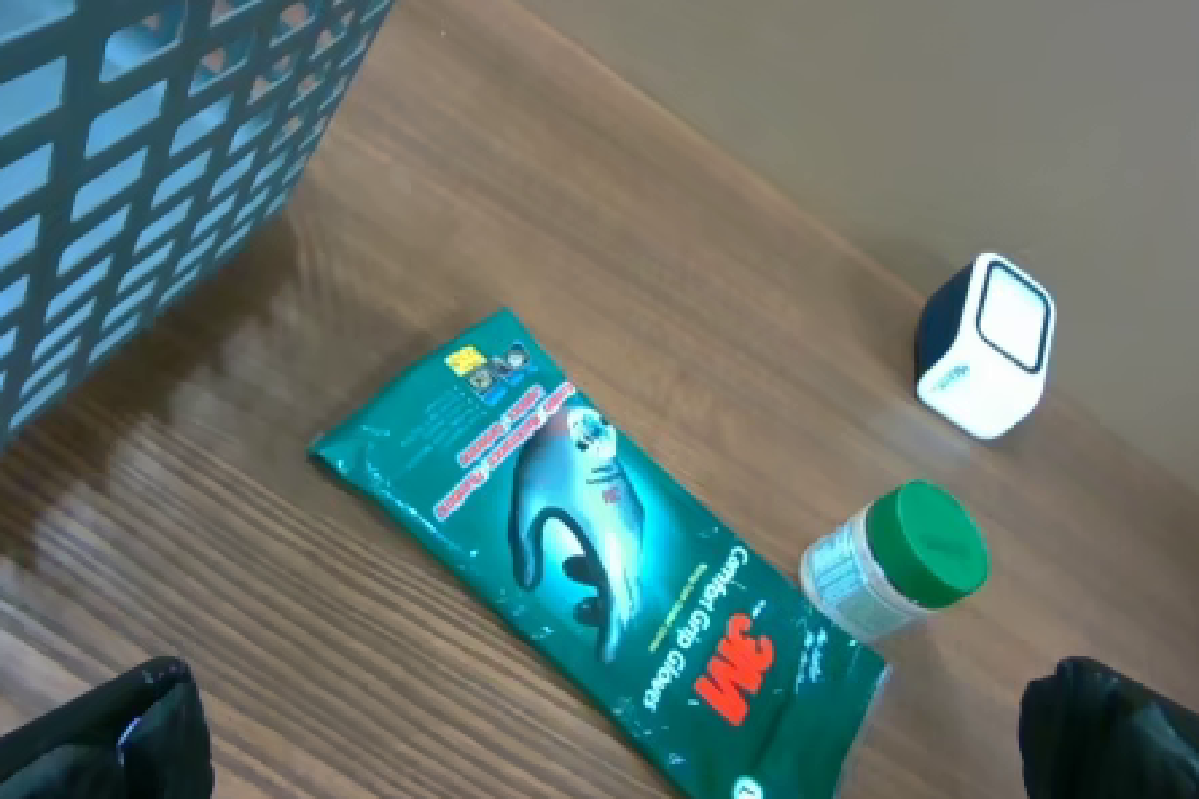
How long is the bottle from one end to the other? (in mm) Digits only. -> 93
Width across the bottle, please. (in mm) Digits only. -> 62
How far away from the viewer does the bottle sit? (in mm) Digits only. -> 444
